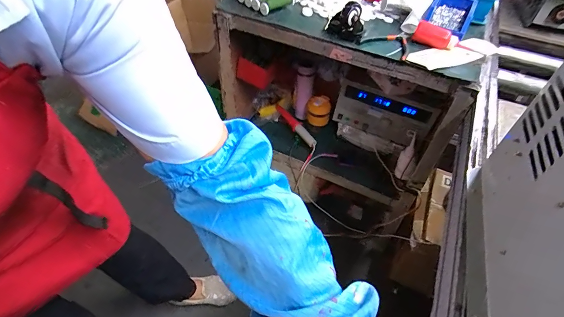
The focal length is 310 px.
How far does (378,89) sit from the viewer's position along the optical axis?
1.01 metres

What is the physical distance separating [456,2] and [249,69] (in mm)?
641

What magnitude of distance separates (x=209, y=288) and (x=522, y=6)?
142.0 centimetres

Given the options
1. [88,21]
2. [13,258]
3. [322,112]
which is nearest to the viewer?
[88,21]

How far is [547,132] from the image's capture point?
0.38m

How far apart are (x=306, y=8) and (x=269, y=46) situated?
0.25 metres

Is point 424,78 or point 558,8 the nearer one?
point 424,78

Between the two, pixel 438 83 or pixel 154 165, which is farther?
pixel 438 83

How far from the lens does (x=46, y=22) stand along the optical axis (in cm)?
16.0

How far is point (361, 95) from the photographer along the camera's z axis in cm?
105.5

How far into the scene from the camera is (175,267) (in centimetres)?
93.4

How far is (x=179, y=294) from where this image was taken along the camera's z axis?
977 millimetres

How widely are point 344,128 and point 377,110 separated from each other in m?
0.14

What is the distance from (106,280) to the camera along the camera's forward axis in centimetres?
105.9

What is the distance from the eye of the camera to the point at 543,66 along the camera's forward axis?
2.770ft

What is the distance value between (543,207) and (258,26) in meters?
0.72

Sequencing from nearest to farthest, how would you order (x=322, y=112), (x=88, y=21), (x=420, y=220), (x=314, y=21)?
(x=88, y=21) < (x=314, y=21) < (x=420, y=220) < (x=322, y=112)

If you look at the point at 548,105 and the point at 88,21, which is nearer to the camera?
the point at 88,21

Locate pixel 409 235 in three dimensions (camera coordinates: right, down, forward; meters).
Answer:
(0.408, 0.247, 0.998)

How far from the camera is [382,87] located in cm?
99.9

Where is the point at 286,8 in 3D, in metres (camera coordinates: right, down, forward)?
(0.013, -0.433, 0.896)

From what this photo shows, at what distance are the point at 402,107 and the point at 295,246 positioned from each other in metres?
0.89

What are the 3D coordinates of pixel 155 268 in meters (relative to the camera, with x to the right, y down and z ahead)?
(-0.354, 0.308, 0.874)
